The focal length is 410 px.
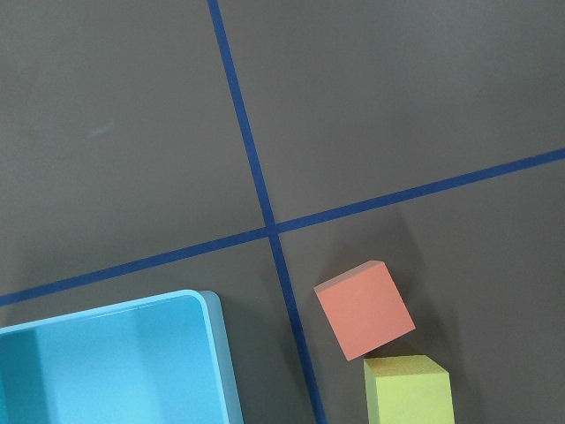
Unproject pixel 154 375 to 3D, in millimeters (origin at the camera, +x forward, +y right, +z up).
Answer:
(395, -123, -157)

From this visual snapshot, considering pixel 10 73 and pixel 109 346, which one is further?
pixel 10 73

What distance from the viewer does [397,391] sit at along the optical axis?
334 millimetres

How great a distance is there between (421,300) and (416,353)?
51mm

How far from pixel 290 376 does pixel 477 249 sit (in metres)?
0.22

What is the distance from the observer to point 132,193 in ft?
1.35

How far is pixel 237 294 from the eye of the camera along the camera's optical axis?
403 millimetres

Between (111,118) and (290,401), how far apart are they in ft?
1.09

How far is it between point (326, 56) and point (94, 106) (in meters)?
0.24

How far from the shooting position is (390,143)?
1.351ft

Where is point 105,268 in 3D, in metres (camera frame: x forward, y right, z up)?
(0.408, -0.176, -0.054)

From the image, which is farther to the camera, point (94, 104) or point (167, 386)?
point (94, 104)

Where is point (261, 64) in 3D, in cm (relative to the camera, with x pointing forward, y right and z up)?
(42.1, -2.1, 15.3)

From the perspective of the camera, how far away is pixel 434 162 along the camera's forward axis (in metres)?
0.41

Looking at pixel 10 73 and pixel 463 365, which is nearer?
pixel 463 365

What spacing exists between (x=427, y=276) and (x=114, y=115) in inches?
13.95

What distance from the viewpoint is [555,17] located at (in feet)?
1.38

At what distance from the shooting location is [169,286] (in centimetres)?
40.5

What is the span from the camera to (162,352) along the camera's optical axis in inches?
15.64

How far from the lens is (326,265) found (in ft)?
1.32

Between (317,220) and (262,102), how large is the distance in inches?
5.23
